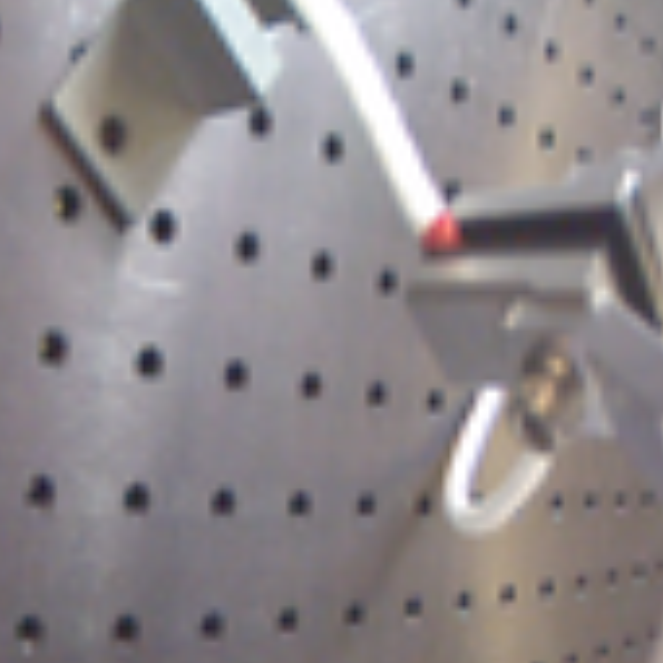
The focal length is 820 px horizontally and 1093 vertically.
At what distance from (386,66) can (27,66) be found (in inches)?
4.29

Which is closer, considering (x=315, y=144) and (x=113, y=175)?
(x=113, y=175)

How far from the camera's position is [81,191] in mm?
179

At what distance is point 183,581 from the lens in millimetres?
201

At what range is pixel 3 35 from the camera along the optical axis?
16.4 cm

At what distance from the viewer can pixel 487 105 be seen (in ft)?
0.877

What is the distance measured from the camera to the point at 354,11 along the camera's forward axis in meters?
0.228

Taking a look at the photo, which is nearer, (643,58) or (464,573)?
(464,573)

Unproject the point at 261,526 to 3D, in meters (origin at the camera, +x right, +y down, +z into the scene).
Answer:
(-0.018, 0.039, 0.216)

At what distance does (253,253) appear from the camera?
0.214m

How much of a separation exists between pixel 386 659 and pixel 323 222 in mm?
104

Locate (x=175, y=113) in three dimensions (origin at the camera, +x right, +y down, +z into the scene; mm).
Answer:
(-37, -39, 189)

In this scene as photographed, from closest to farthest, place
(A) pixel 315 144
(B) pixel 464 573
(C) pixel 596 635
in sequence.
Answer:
(A) pixel 315 144 → (B) pixel 464 573 → (C) pixel 596 635

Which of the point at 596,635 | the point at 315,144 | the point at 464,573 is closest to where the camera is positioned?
the point at 315,144

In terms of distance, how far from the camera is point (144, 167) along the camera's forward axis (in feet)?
0.604

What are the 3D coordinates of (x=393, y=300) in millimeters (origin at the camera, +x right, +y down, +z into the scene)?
(18, -7, 243)

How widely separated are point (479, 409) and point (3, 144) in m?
0.164

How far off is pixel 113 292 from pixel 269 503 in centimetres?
6.2

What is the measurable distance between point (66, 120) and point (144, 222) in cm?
2.8

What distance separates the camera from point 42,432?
0.575 feet

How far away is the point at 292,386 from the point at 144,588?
0.057 meters

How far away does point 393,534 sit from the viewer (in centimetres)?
24.8
